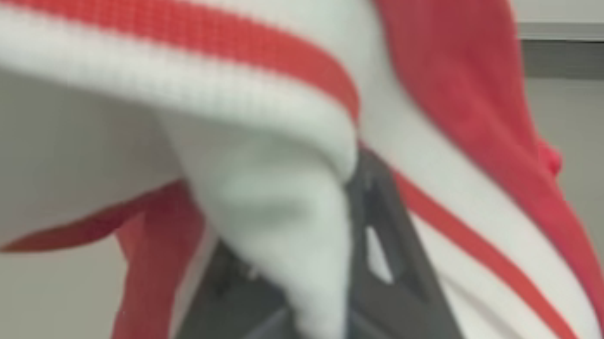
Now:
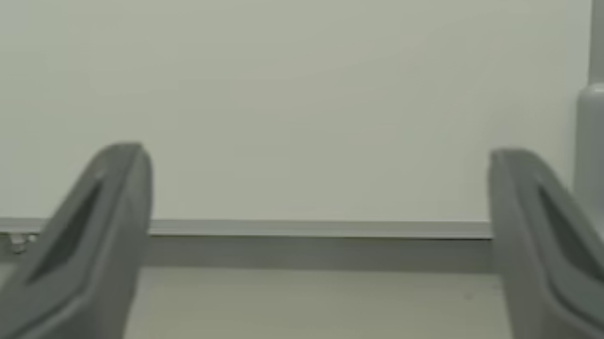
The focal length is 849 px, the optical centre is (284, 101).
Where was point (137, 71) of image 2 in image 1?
out of view
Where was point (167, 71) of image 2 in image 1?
out of view
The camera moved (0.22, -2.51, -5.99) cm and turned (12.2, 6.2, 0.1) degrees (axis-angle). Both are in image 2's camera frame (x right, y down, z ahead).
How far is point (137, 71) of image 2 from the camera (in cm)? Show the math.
Same point in image 1: out of view, so can't triangulate
Depth by eye ≈ 87.3 cm
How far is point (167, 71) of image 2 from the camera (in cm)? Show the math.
Same point in image 1: out of view, so can't triangulate
Depth by eye ≈ 86.8 cm
